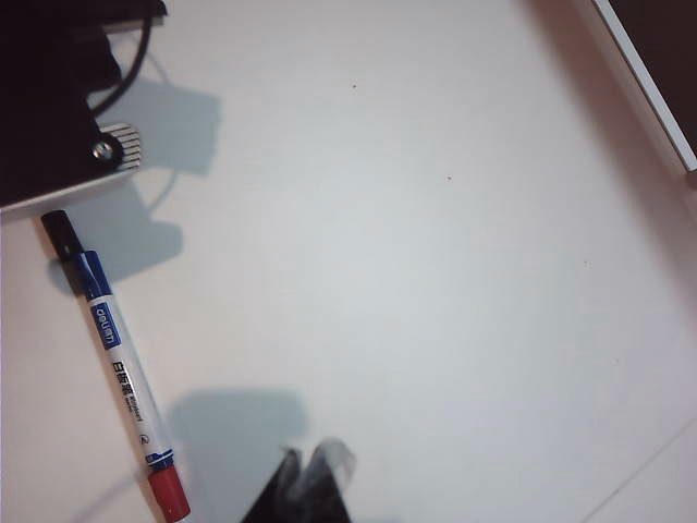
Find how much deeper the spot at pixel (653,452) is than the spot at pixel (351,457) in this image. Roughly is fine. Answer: 9 cm
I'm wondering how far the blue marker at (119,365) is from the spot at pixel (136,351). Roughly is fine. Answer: 2 cm
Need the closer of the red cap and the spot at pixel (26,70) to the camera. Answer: The spot at pixel (26,70)
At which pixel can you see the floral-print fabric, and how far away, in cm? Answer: Floral-print fabric not found
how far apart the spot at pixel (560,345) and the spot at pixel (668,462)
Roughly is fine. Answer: 15 cm
